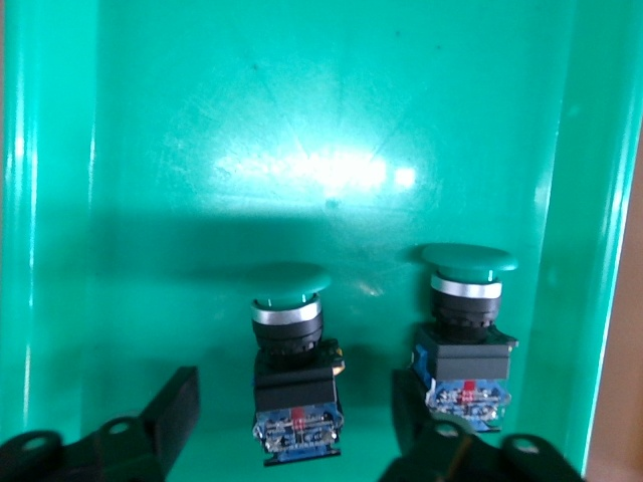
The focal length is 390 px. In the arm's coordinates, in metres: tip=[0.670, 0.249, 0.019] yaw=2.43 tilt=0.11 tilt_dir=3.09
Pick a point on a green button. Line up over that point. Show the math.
Green button: pixel (290, 341)
Spot straight below the gripper: (298, 383)
Gap right in the picture ≈ -0.002 m
Gap up in the picture ≈ 0.019 m
Picture right, in the arm's axes = (cos(yaw), sin(yaw)) = (cos(2.43), sin(2.43)) = (-0.757, 0.653)
Picture up, in the arm's axes = (-sin(yaw), cos(yaw)) = (-0.653, -0.757)
Move = gap right * picture right + gap up * picture up = -0.002 * (-0.757, 0.653) + 0.019 * (-0.653, -0.757) = (-0.011, -0.016) m
New position = tip + move = (0.670, 0.249) + (-0.011, -0.016) = (0.659, 0.233) m
Distance to move = sqrt((-0.011)^2 + (-0.016)^2) = 0.019 m
Lined up already (within 0.02 m)? 0.019 < 0.02, so yes
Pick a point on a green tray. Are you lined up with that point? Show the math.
Green tray: pixel (300, 122)
Spot straight below the gripper: (298, 383)
Gap right in the picture ≈ 0.003 m
Gap up in the picture ≈ 0.114 m
Picture right, in the arm's axes = (cos(yaw), sin(yaw)) = (cos(2.43), sin(2.43)) = (-0.757, 0.653)
Picture up, in the arm's axes = (-sin(yaw), cos(yaw)) = (-0.653, -0.757)
Move = gap right * picture right + gap up * picture up = 0.003 * (-0.757, 0.653) + 0.114 * (-0.653, -0.757) = (-0.077, -0.084) m
New position = tip + move = (0.670, 0.249) + (-0.077, -0.084) = (0.593, 0.165) m
Distance to move = sqrt((-0.077)^2 + (-0.084)^2) = 0.114 m
Lined up (within 0.02 m)? 0.114 >= 0.02, so no
